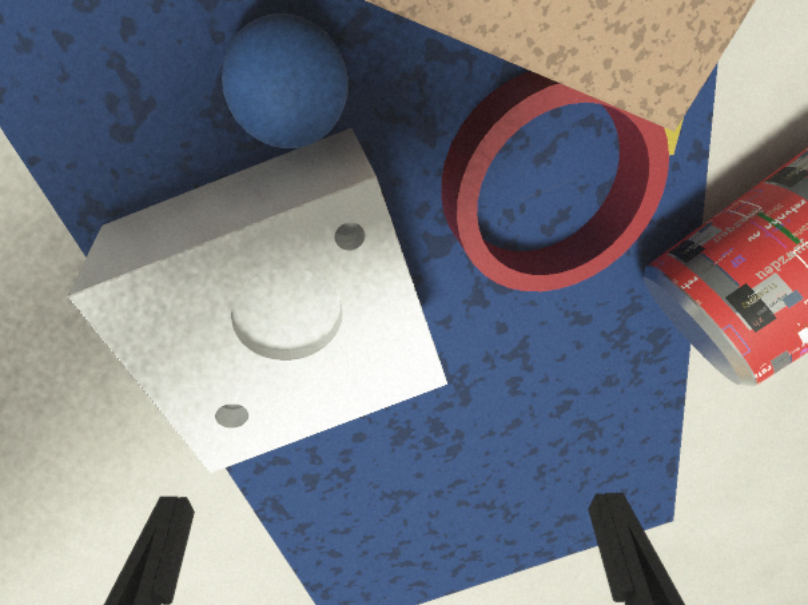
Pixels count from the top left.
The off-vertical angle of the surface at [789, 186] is 6°.
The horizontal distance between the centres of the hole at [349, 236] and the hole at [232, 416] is 9.1 cm.
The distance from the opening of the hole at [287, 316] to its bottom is 0.6 cm.
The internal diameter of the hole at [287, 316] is 4.0 cm.
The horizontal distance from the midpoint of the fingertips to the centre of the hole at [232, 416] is 7.8 cm.
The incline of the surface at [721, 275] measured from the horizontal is 69°.
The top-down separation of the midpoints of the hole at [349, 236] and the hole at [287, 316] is 3.9 cm.
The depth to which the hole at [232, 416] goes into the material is 1.1 cm.
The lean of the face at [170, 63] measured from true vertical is 90°.
